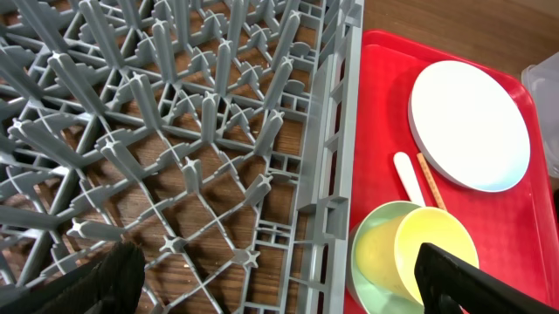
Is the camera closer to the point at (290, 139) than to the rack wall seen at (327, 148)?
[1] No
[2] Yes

[1] No

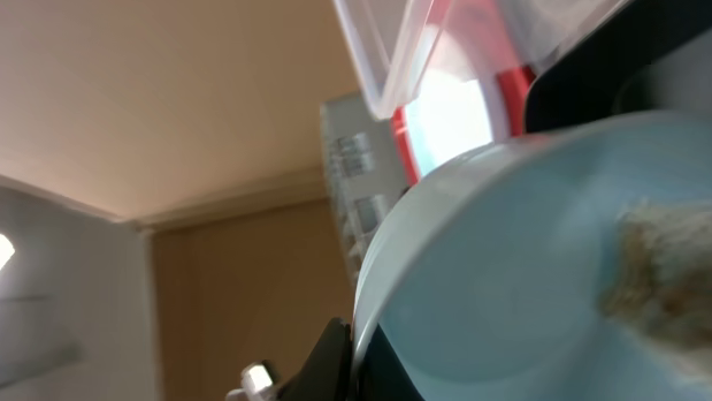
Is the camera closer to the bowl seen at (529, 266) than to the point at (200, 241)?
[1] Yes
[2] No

[1] Yes

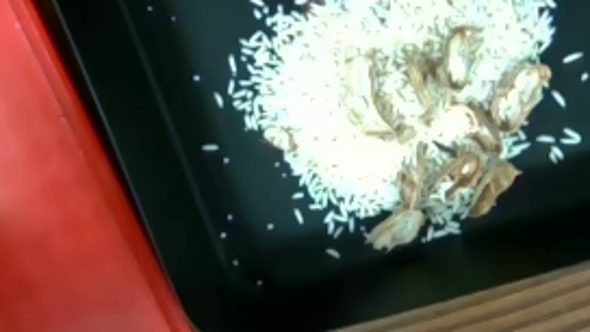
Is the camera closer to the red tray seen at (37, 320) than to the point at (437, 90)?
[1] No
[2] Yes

[1] No

